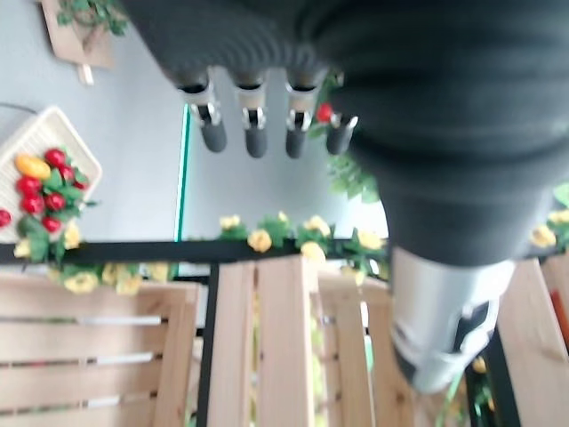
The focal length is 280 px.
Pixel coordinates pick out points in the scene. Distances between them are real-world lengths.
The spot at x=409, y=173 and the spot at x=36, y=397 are 669 mm apart.
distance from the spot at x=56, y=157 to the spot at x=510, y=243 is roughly 1231 mm
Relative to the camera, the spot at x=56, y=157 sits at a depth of 936 mm.
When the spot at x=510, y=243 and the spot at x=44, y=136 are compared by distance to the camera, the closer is the spot at x=510, y=243.
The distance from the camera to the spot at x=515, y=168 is 64 mm.
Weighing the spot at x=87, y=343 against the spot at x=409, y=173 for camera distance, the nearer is the spot at x=409, y=173.
